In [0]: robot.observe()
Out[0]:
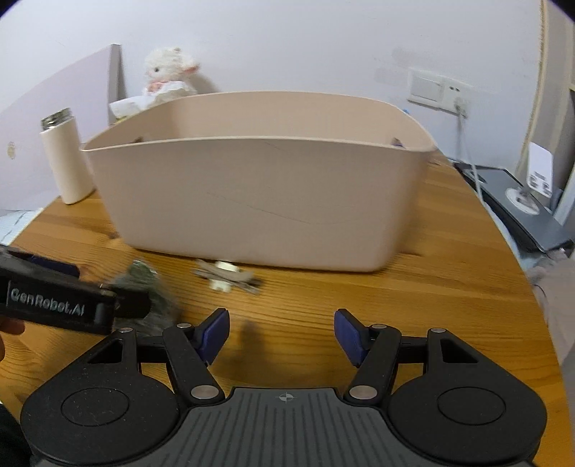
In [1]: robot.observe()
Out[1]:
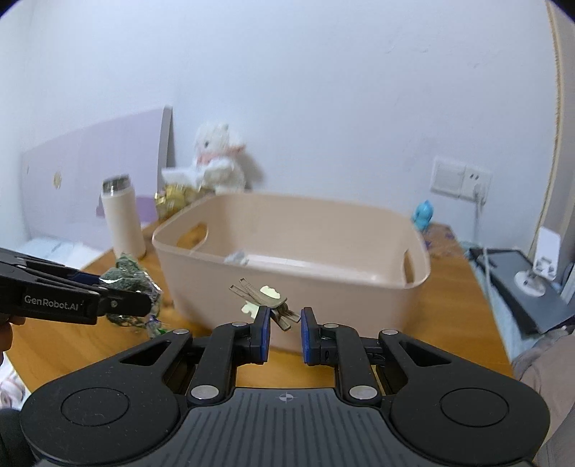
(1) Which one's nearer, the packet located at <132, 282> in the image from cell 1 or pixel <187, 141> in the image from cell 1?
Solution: the packet located at <132, 282> in the image from cell 1
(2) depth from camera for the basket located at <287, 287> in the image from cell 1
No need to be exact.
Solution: 9in
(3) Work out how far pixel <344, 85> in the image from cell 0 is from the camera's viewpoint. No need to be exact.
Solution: 21in
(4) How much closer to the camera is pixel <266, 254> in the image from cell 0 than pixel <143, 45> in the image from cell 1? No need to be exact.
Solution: 16in
